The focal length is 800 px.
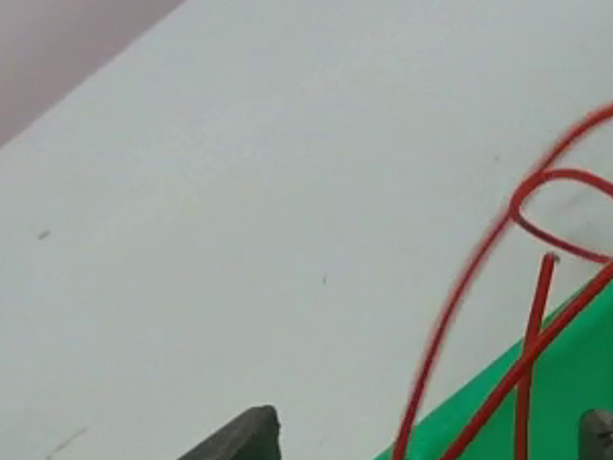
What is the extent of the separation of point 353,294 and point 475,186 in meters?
0.067

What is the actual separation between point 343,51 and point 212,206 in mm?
101

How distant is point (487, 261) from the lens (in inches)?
11.92

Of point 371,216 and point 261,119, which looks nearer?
point 371,216

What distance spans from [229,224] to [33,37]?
9.84 inches

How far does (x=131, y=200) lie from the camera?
0.443 metres

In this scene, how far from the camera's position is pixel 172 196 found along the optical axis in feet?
1.400

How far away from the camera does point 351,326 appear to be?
1.056 feet

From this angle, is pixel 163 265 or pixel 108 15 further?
pixel 108 15

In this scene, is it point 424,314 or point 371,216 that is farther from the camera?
point 371,216

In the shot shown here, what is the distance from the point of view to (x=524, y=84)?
1.114 feet

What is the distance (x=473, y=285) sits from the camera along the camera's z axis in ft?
0.986

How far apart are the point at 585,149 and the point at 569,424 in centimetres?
13.4

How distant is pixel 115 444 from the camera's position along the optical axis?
358mm

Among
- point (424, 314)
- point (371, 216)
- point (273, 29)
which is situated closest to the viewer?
point (424, 314)

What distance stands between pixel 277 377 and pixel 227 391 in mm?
26

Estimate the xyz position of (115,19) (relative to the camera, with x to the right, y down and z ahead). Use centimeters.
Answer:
(-12.2, -13.6, 56.8)

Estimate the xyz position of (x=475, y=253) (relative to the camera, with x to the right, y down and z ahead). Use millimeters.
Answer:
(66, 9, 308)

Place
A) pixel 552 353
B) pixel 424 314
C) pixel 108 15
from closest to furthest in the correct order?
pixel 552 353 → pixel 424 314 → pixel 108 15

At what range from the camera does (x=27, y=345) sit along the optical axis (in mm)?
427

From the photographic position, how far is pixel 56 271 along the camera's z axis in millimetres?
446

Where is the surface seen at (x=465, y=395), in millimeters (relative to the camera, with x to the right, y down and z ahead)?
(39, 41, 193)

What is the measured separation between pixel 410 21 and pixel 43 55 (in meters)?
0.280
